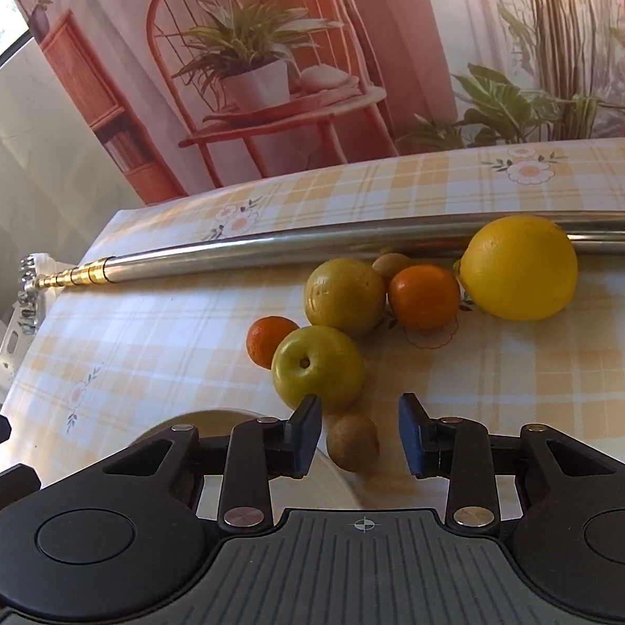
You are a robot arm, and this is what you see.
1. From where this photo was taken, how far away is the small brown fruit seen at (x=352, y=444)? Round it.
17 centimetres.
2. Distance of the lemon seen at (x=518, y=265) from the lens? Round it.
17 centimetres.
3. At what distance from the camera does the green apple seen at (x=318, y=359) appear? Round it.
18 centimetres.
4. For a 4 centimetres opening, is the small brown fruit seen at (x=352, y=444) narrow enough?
Yes.
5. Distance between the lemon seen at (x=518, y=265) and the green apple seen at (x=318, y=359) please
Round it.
11 centimetres.
